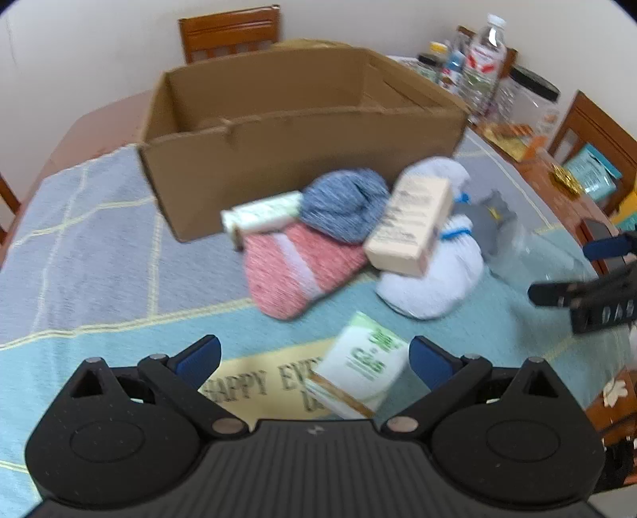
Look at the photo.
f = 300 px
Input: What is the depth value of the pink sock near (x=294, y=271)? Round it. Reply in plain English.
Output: I'd say 0.20 m.
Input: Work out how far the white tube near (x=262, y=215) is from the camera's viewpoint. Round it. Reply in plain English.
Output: Close to 0.21 m.
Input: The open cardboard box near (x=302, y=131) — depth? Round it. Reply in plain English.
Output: Roughly 0.19 m from the viewpoint.
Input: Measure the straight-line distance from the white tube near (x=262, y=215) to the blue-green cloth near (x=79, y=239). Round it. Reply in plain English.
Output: Around 0.22 m, point to point.
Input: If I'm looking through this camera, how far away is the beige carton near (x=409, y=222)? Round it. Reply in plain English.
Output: Its depth is about 0.19 m.
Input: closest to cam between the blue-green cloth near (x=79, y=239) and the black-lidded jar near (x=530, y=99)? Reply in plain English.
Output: It looks like the blue-green cloth is nearer.
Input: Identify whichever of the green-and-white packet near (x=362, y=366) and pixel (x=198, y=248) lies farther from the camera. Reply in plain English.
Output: Pixel (x=198, y=248) is deeper.
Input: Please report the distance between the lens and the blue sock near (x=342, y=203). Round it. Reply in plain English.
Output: Estimated at 0.18 m.
